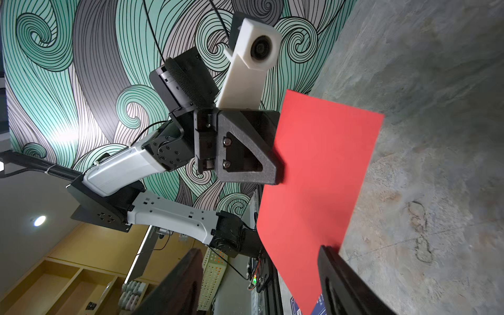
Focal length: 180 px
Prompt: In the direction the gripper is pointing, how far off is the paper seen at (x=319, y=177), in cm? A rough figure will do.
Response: 2 cm

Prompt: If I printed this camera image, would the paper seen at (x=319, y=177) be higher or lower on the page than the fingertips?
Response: higher

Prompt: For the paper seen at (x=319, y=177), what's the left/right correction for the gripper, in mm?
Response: 35 mm to the right

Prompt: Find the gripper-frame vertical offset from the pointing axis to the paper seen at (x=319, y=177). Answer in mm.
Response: 33 mm up

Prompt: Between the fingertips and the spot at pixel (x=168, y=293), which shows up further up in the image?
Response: the fingertips

